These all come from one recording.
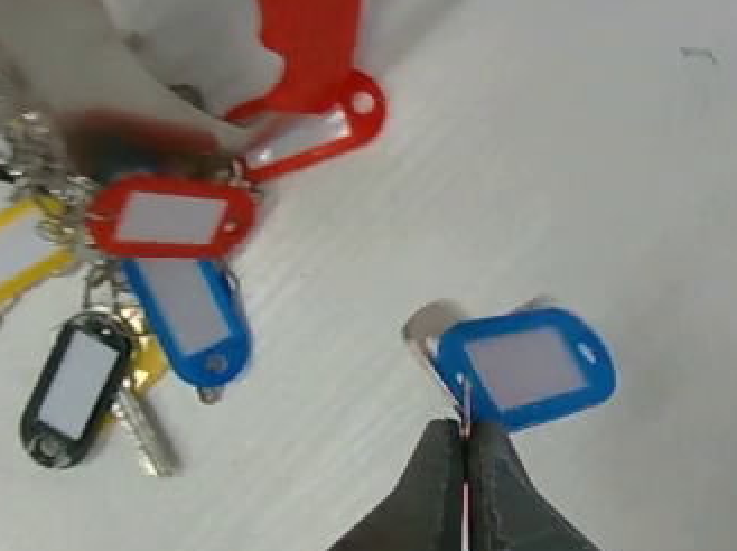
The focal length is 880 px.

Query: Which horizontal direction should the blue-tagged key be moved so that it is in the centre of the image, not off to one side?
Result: right
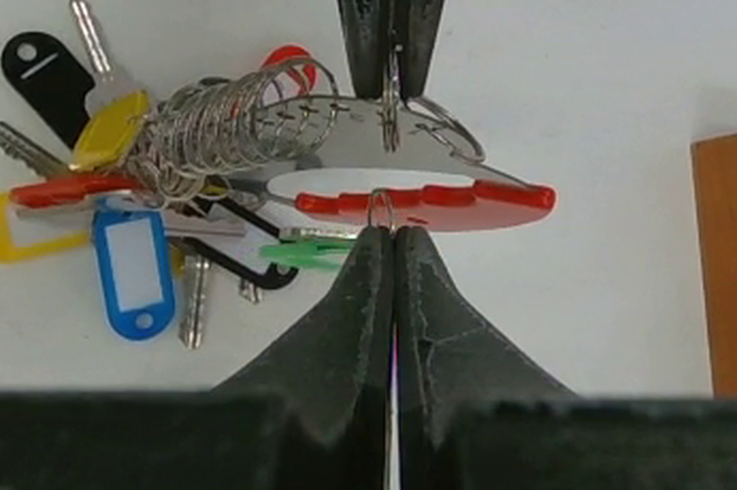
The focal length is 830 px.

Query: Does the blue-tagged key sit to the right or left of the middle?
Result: left
